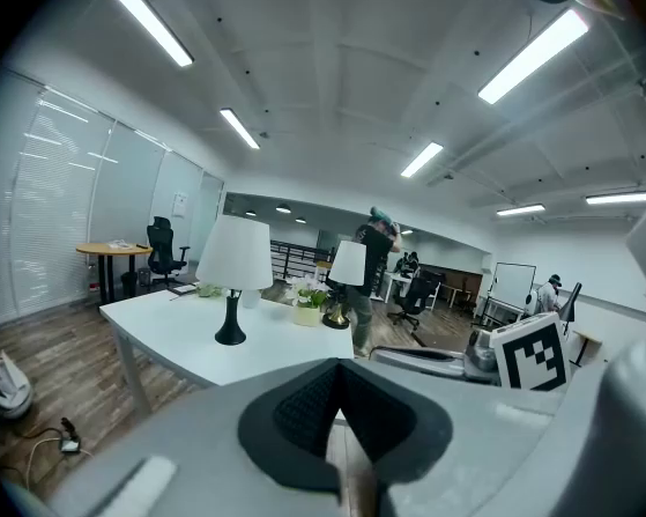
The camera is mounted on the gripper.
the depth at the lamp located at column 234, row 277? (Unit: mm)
382mm.
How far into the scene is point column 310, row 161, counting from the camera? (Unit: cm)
395cm.
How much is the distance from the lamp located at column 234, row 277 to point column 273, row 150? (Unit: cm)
469cm.
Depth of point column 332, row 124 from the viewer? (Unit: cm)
306cm.
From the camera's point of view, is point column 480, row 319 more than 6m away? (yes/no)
No.
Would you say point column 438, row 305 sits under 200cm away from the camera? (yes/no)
No.
